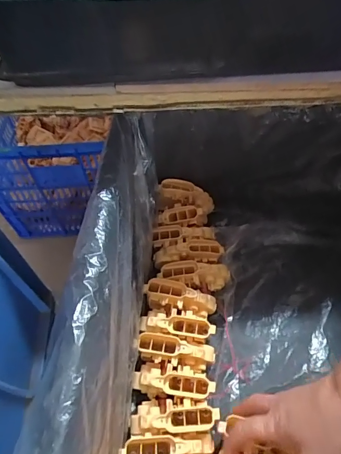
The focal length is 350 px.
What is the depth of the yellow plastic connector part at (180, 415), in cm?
40.7
